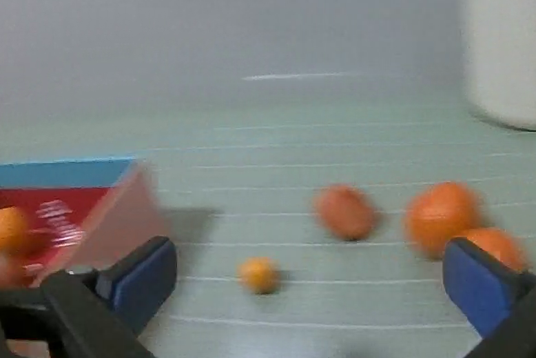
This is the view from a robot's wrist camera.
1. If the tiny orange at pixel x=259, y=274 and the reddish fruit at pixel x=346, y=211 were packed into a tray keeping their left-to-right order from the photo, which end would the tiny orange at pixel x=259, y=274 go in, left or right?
left
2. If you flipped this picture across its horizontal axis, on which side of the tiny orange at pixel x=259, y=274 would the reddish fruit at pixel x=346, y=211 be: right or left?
right
